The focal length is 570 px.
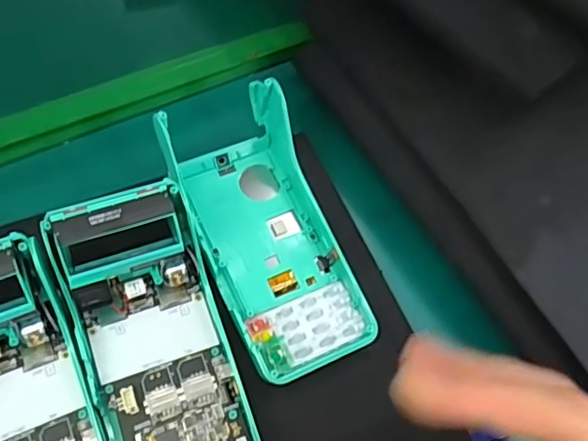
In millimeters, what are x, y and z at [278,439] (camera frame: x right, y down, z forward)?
(-8, 116, 298)

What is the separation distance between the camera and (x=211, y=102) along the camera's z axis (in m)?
0.407

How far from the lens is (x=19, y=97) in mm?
543

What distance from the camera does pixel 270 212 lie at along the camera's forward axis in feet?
1.193

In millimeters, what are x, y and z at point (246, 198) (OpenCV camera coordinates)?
(-31, -14, 365)

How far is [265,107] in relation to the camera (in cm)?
35.9

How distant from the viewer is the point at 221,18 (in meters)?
0.431

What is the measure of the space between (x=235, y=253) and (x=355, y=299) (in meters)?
0.078

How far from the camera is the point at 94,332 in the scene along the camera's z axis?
0.308 m

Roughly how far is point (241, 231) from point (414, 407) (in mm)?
199

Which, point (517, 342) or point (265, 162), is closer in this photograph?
point (517, 342)

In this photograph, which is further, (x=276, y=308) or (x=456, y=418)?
(x=276, y=308)

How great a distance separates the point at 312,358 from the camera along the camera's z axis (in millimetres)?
326

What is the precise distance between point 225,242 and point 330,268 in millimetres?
67

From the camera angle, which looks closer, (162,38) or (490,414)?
(490,414)

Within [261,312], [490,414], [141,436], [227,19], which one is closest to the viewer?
[490,414]

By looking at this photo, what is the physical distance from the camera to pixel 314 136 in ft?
1.315

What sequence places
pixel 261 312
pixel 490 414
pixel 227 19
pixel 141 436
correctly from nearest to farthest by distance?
pixel 490 414
pixel 141 436
pixel 261 312
pixel 227 19

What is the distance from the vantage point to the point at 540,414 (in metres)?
0.174

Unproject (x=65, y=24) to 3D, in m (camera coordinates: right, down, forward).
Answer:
(-0.233, -0.200, 0.562)

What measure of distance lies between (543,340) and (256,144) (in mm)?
211

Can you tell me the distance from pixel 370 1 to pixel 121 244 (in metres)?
0.226

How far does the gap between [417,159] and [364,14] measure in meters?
0.107
